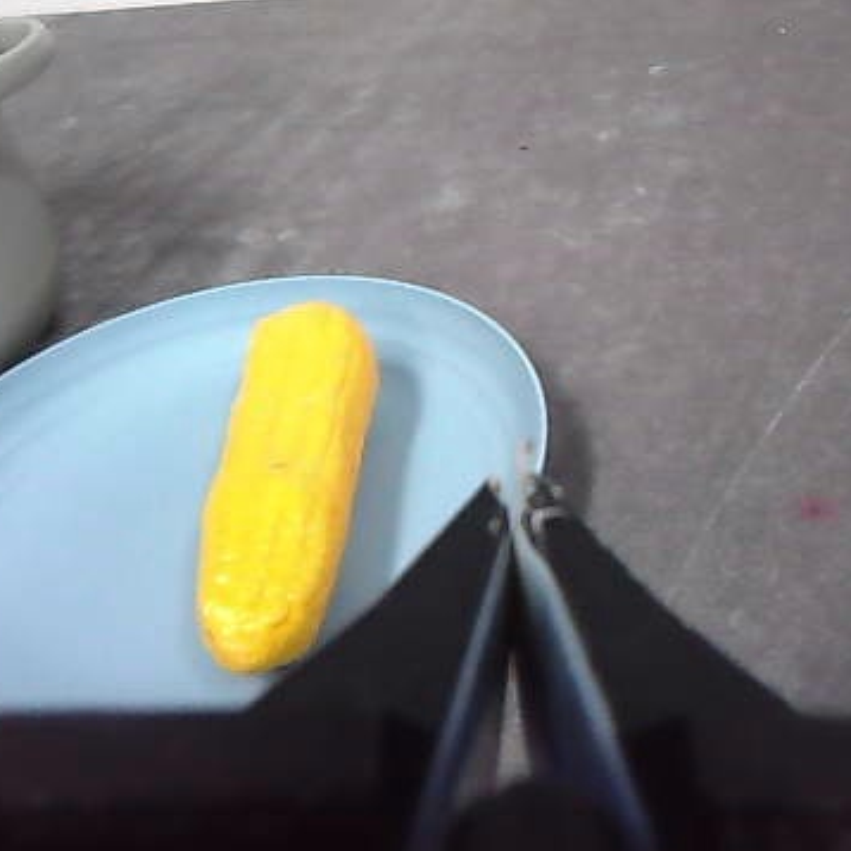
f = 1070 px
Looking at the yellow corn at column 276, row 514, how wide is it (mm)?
36
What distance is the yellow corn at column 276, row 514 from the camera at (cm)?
27
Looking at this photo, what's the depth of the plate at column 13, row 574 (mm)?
304
